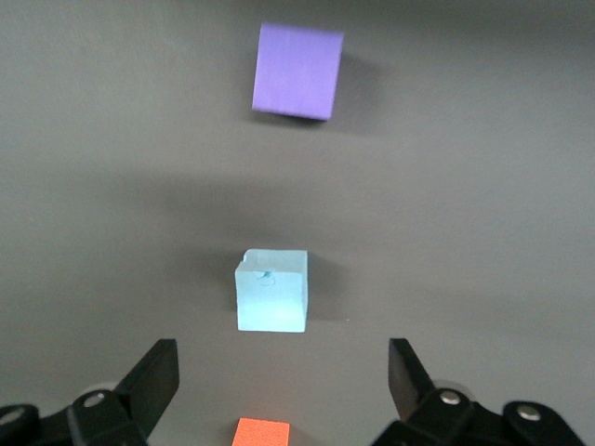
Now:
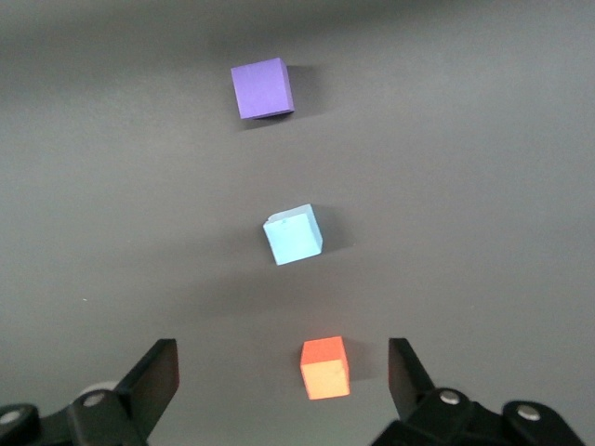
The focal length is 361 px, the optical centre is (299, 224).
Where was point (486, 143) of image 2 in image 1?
[562, 248]
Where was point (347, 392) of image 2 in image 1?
out of view
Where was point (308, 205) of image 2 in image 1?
[304, 254]
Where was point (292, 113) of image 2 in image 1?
[325, 122]
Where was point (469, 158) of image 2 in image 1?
[532, 259]
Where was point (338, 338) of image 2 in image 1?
[286, 425]
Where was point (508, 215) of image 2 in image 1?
[551, 342]
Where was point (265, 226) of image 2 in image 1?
[237, 272]
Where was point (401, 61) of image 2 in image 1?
[497, 104]
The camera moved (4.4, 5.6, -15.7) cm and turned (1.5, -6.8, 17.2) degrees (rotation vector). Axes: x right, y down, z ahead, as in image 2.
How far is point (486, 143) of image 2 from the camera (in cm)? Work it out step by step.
In image 1: (562, 248)
Lens distortion: small
Without the rotation = (562, 248) rotated by (-1.5, 6.8, -17.2) degrees = (629, 167)
Disparity in x = 629 - 486 = 143 px
Pixels from centre = 629 - 299 = 330 px
Depth = (focal length * move right - pixels from centre * move ahead) / disparity = (361 * 4.4 - 330 * (-15.7)) / 143 = (1588.4 - (-5181)) / 143 = 6769.4 / 143 = 47.3 cm
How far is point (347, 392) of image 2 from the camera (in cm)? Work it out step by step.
In image 1: out of view, so can't triangulate
Depth by eye: about 52.8 cm
